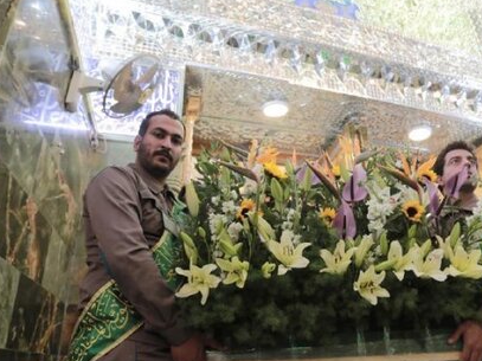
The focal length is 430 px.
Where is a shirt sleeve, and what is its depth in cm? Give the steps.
Pixel: (130, 251)
Endpoints: (100, 175), (171, 343)
Size in pixels = √((171 - 100)² + (343 - 175)²) = 182 px
True size ≈ 57.7 cm
Depth = focal length · true size / size in pixels = 430 · 57.7 / 182 = 136.3 cm
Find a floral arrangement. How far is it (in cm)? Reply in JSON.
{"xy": [329, 249], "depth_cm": 132.0}
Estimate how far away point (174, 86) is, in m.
3.332
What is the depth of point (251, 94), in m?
3.642
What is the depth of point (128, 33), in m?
3.252
